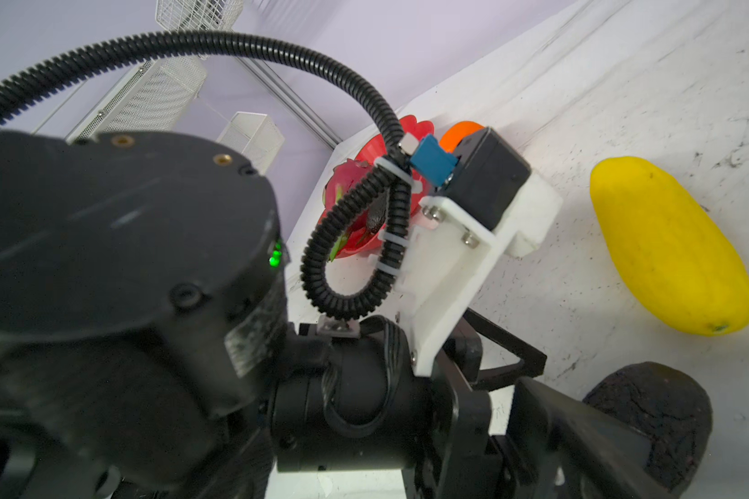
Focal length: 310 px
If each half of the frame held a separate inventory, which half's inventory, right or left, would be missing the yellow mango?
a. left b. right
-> a. left
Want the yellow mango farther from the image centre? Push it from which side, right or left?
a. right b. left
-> b. left
